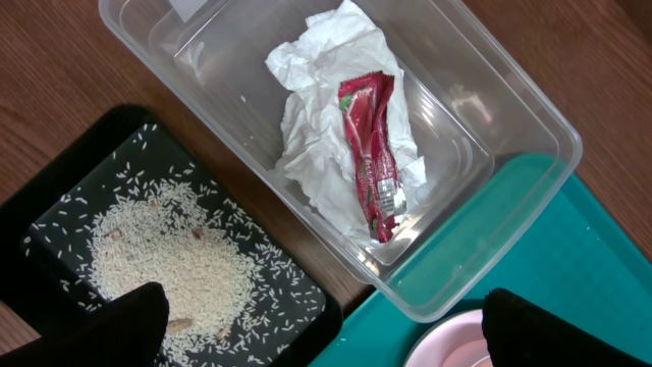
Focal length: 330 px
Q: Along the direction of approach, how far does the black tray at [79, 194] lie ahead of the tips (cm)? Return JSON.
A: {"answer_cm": 19.3}
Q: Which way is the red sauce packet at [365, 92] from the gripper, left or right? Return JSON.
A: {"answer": "right"}
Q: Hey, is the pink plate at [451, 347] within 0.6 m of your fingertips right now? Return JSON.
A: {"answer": true}
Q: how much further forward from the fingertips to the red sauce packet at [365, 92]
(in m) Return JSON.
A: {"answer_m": 0.209}
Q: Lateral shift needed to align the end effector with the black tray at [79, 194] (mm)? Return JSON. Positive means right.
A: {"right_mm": -225}
